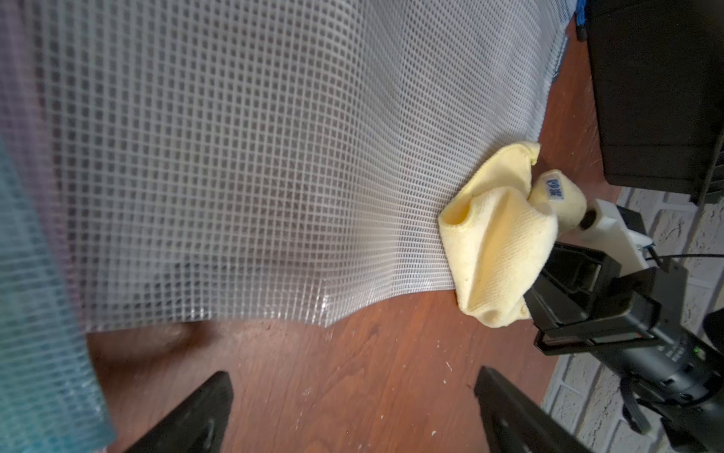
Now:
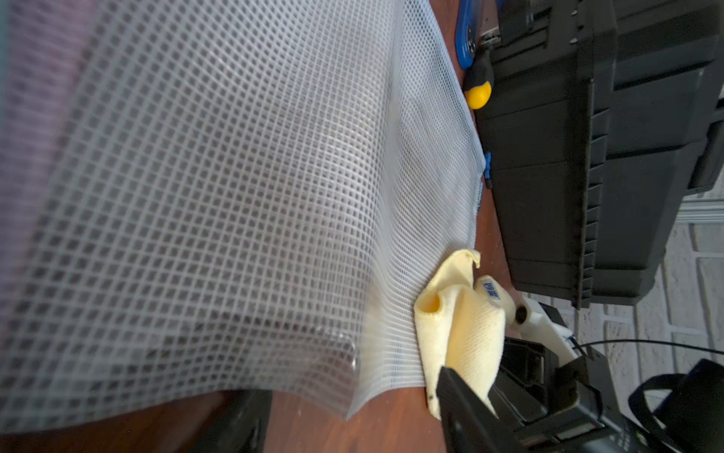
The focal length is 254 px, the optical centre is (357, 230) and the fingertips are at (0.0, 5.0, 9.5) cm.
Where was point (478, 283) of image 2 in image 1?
[540, 181]
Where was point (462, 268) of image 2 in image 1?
[515, 165]
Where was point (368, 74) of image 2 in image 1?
out of view
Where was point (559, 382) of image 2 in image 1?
[612, 292]
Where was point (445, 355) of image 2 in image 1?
[476, 263]
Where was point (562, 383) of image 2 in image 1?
[615, 292]
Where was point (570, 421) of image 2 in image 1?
[612, 328]
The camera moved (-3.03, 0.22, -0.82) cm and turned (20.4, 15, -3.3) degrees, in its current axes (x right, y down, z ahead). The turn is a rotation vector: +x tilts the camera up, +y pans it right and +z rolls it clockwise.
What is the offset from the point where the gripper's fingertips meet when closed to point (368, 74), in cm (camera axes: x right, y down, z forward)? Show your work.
Same point in image 1: out of view, so can't triangulate
Estimated depth ~ 11.2 cm
Right of the camera ~ 0.5 cm
Down from the camera ~ -6.5 cm
Offset = (right, down, depth) - fingertips = (0.5, -6.5, 11.2) - (0.0, 5.0, 9.5) = (0.5, -11.5, 1.7) cm
If I closed now, would that point be between the fingertips? no
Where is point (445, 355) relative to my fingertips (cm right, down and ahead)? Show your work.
Same point in image 1: (476, 263)
Lens distortion: small
With the camera's turn undone = (476, 263) rotated by (-20.4, -15, 3.3) degrees = (406, 362)
Shift in x = 406 - 445 = -39 px
Pixels from centre = 406 - 357 = 49 px
Depth = (focal length * move right - pixels from centre * move ahead) / shift = (254 * (-3.03) - 49 * (-0.82)) / (-39) = (-769.62 - (-40.18)) / (-39) = -729.44 / (-39) = 18.7 cm
Right of the camera ~ 6.5 cm
Down from the camera ~ 8.7 cm
Offset = (right, down, depth) - fingertips = (6.5, 8.7, 18.7) - (0.0, 5.0, 9.5) = (6.5, 3.7, 9.2) cm
If I closed now, would that point be between the fingertips? no
